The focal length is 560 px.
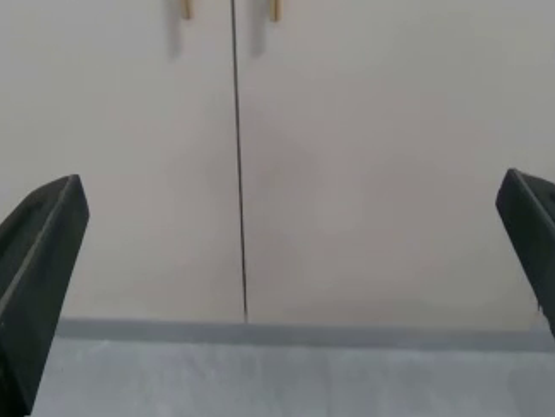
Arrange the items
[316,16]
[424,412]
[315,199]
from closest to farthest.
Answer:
[316,16]
[315,199]
[424,412]

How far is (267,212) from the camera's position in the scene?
68.7 cm

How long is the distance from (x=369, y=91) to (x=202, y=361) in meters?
0.533

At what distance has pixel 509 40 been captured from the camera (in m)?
0.543

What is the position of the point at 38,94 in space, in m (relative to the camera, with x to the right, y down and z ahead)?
(-0.260, -0.123, 0.586)

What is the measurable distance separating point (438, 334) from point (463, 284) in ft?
0.548

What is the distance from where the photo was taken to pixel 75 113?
60.0 cm

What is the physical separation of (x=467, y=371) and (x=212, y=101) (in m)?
0.600

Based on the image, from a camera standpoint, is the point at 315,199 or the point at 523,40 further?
the point at 315,199

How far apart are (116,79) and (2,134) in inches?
6.32

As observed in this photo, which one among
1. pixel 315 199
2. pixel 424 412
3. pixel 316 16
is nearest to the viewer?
pixel 316 16

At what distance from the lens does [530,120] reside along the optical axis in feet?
1.964

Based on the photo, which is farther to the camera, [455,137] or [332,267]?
[332,267]

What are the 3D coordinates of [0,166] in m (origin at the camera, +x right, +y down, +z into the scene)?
(-0.333, -0.050, 0.645)

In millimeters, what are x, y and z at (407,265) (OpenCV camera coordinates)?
(171, 76, 742)

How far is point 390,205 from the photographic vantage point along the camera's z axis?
676 millimetres

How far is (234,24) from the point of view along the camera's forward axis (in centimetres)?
53.7

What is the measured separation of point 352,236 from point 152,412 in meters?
0.415

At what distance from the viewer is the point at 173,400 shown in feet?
2.766

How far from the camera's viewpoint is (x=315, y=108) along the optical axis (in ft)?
1.946

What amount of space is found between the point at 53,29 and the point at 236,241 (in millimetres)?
330

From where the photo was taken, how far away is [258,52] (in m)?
0.554

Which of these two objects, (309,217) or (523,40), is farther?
(309,217)
